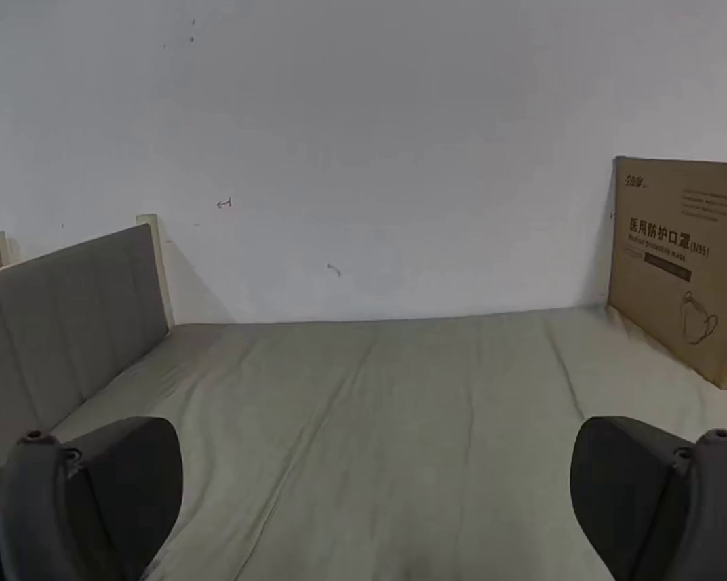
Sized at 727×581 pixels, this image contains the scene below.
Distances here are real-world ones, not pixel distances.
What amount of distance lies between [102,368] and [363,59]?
110.7 centimetres

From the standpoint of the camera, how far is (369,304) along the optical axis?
3.953 ft

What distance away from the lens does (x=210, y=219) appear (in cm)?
114.8

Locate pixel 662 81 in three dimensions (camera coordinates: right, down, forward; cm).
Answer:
(101.7, -67.9, 90.9)

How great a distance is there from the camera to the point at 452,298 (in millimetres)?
1186

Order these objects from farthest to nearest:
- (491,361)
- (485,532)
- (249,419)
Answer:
(491,361) > (249,419) > (485,532)

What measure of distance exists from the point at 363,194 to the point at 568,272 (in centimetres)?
71.3

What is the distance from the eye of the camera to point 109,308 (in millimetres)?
892

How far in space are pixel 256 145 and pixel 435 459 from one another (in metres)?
0.959

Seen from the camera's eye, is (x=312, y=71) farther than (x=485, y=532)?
Yes

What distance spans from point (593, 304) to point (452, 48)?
94.7 cm

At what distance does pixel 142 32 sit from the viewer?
37.46 inches

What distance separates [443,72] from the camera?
97.3cm

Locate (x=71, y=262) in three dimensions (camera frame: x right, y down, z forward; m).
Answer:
(-0.697, -0.048, 0.753)

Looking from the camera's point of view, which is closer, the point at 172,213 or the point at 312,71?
the point at 312,71

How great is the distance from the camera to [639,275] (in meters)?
0.965

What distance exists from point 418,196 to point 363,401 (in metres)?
0.612

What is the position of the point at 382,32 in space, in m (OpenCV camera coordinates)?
(0.050, -0.740, 0.941)

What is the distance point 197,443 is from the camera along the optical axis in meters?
0.658

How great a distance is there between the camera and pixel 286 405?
784 mm

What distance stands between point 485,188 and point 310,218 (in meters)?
0.532

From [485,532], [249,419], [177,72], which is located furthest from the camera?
[177,72]

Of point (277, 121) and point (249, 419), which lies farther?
point (277, 121)
